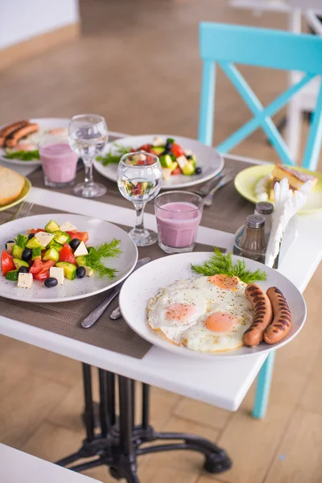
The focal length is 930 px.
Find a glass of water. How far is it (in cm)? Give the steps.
Pixel: (140, 189)
Endpoints: (138, 151), (143, 245)
Apparent span = √((143 − 138)² + (245 − 151)²) = 94 px
True span ≈ 14.6 cm
Depth = focal length × true span ÷ apparent span = 930 × 14.6 ÷ 94 = 144.4 cm
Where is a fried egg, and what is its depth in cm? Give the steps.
Pixel: (202, 313)
Endpoints: (147, 313), (252, 313)
Apparent span = 252 − 147 = 105 px
True span ≈ 14.2 cm
Depth = focal length × true span ÷ apparent span = 930 × 14.2 ÷ 105 = 125.8 cm
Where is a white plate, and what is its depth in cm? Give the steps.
Pixel: (182, 270)
Endpoints: (121, 292), (306, 311)
Apparent span = √((306 − 121)² + (311 − 292)²) = 186 px
True span ≈ 26.4 cm
Depth = focal length × true span ÷ apparent span = 930 × 26.4 ÷ 186 = 132.0 cm
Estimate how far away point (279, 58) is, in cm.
200.5
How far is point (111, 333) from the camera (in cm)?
127.0
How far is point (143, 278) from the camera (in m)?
1.351
